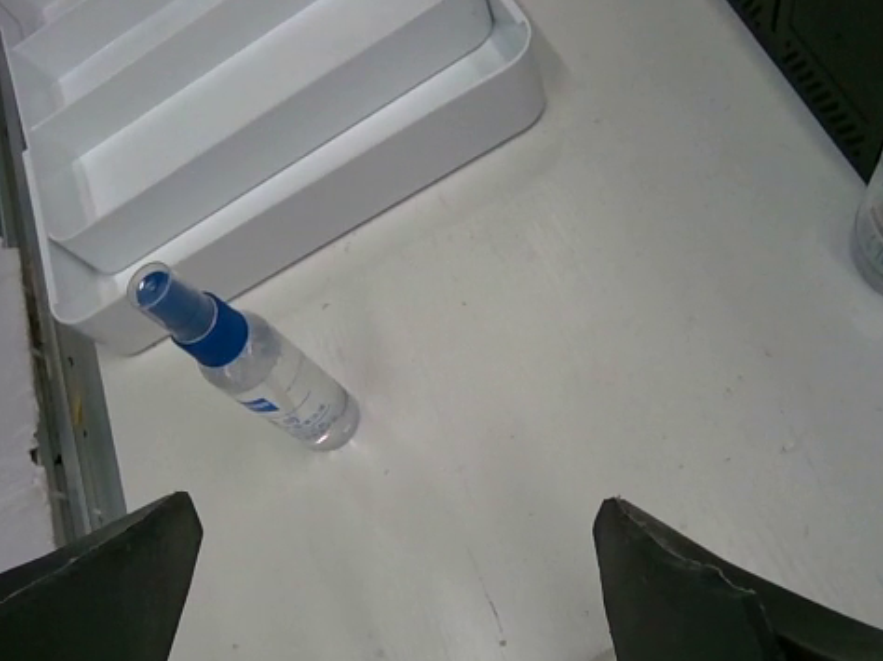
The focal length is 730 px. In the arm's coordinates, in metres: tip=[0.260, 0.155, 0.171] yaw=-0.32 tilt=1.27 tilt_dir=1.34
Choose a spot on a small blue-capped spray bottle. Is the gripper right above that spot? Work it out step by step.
Small blue-capped spray bottle: at (248, 360)
Spot straight below the gripper: (524, 612)
Offset right in the image ~ -0.081 m
Offset up in the image ~ 0.080 m
Image right, in the arm's axes = (cos(yaw), sin(yaw)) = (cos(-0.32), sin(-0.32)) = (0.949, -0.315)
Image up, in the arm's axes = (-sin(yaw), cos(yaw)) = (0.315, 0.949)
Move = offset right * image right + offset up * image up = -0.081 * (0.949, -0.315) + 0.080 * (0.315, 0.949) = (-0.052, 0.101) m
Target = tip + move = (0.260, 0.155) + (-0.052, 0.101) = (0.208, 0.256) m
Length of the move = sqrt((-0.052)**2 + 0.101**2) = 0.114 m
Lined up (within 0.02 m)? 0.114 >= 0.02, so no
